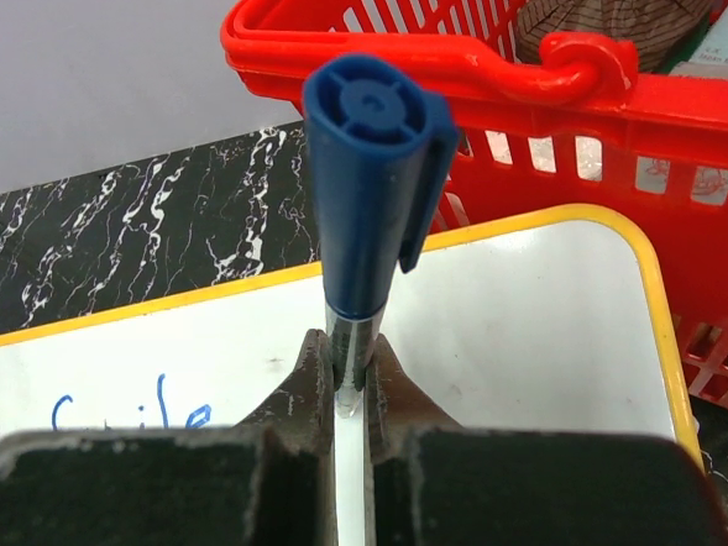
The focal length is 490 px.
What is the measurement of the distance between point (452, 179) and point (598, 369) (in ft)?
0.306

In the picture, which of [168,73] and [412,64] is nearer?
[412,64]

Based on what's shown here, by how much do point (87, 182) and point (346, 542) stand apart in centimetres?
63.6

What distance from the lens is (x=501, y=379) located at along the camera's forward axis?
175 mm

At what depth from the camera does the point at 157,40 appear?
0.488 m

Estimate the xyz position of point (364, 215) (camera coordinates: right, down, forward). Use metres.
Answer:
(0.000, -0.006, 0.054)

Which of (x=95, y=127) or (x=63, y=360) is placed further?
(x=95, y=127)

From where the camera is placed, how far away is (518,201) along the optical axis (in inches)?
7.65

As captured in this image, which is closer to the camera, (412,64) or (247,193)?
(412,64)

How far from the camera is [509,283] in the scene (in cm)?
17.7

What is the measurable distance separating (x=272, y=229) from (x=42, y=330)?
26.0 centimetres

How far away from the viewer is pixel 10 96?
0.562 meters

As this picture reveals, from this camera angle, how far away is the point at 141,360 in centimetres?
22.4

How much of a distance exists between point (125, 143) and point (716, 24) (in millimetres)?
607

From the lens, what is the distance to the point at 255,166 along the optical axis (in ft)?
1.785

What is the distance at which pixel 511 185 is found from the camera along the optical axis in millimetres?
188

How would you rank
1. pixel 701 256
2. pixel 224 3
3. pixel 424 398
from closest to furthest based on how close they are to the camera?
pixel 424 398
pixel 701 256
pixel 224 3

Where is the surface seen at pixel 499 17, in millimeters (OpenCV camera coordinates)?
(94, -176, 336)

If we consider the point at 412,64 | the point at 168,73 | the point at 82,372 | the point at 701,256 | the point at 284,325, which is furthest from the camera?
the point at 168,73

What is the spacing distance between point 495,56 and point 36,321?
0.575 metres

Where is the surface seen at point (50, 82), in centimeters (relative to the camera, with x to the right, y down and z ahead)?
(-35.4, -21.6, 54.1)

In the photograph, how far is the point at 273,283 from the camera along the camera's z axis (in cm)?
20.7

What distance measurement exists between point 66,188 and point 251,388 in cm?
60.7
